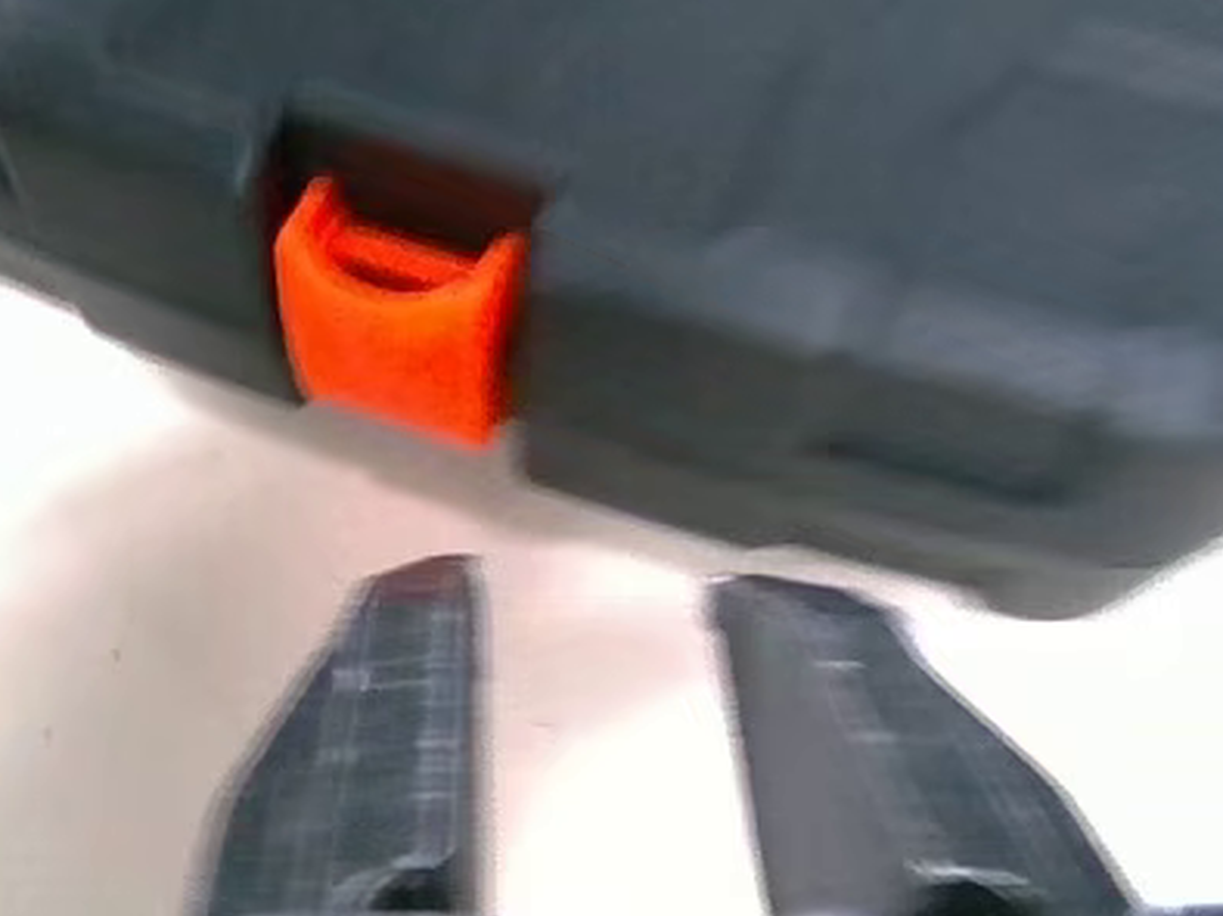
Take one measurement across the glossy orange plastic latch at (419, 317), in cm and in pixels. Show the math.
True size ≈ 2.8 cm
Endpoints: (278, 276), (505, 343)
Apparent size = sqrt((505 - 278)^2 + (343 - 276)^2) = 237 px
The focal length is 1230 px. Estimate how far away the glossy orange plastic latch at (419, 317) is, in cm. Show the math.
Distance from the camera = focal length * true size / apparent size = 1230 * 2.8 / 237 = 14.5 cm
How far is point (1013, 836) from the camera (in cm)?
7.2
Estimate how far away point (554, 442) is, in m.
0.155
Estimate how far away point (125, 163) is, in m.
0.143
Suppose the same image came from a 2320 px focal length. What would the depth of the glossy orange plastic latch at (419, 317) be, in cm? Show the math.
Distance from the camera = focal length * true size / apparent size = 2320 * 2.8 / 237 = 27.4 cm
